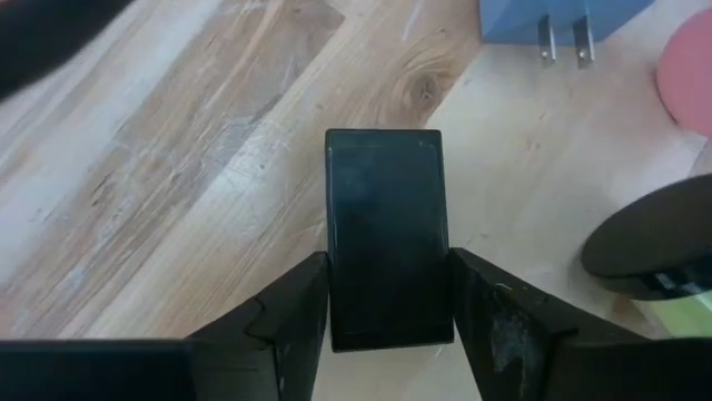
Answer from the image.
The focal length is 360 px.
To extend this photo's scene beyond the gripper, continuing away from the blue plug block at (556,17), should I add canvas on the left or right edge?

left

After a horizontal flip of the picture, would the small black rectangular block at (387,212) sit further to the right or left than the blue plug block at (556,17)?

right

